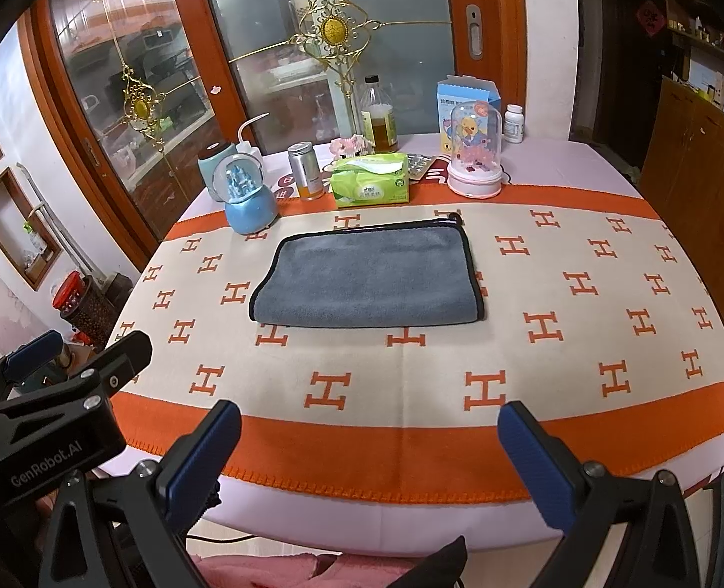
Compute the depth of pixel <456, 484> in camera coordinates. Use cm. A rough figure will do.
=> Roughly 24cm.
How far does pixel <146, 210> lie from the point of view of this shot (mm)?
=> Roughly 1086mm.
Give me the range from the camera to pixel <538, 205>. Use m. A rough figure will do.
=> Roughly 0.48m.
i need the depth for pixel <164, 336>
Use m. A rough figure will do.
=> Roughly 0.43m.
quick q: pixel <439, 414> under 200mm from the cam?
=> No.
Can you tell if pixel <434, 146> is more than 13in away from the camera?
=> Yes.
